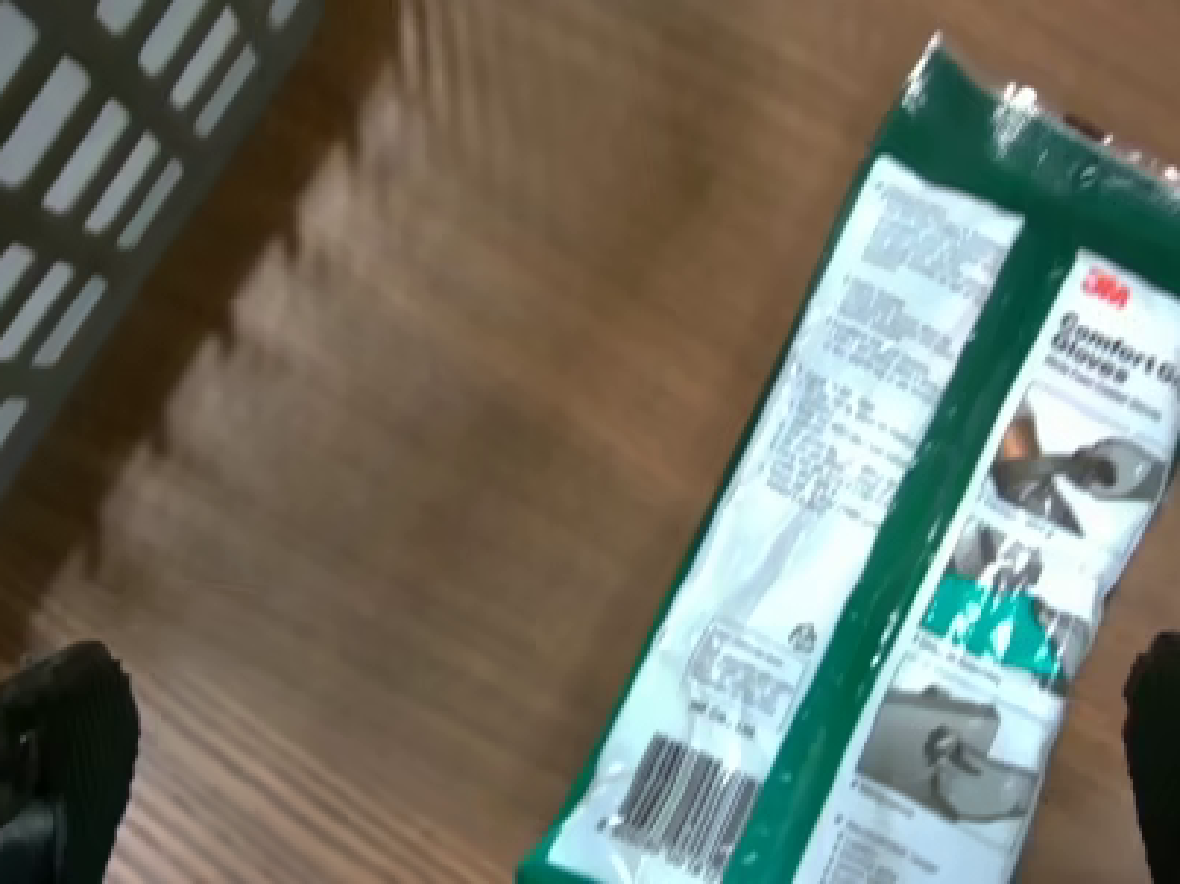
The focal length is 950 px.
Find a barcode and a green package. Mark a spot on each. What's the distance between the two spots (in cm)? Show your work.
Barcode: pixel (683, 809), depth: about 27.1 cm
Green package: pixel (821, 753), depth: about 28.0 cm
Gap across the image: about 4.3 cm
Depth gap = 28.0 - 27.1 = 0.9 cm
Distance = sqrt(gap across the image^2 + depth gap^2) = sqrt(4.3^2 + 0.9^2) = 4.4 cm
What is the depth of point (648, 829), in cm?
26.9
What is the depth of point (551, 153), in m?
0.312
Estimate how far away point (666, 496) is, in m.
0.299
